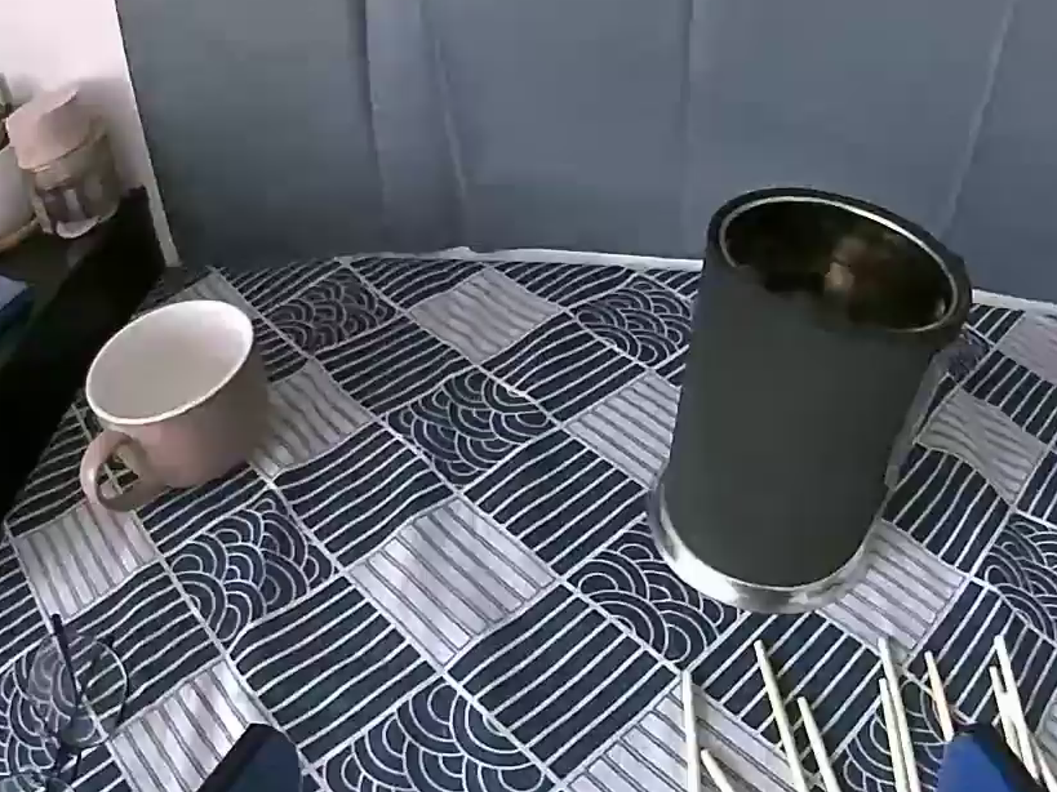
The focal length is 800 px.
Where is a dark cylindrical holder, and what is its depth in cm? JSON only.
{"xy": [829, 317], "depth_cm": 26.1}
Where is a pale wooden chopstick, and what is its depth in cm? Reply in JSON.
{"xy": [693, 777], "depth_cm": 31.6}
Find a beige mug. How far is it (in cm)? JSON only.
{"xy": [183, 376], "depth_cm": 39.7}
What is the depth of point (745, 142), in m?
0.479
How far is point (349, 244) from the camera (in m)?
0.540
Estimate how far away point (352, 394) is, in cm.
45.2
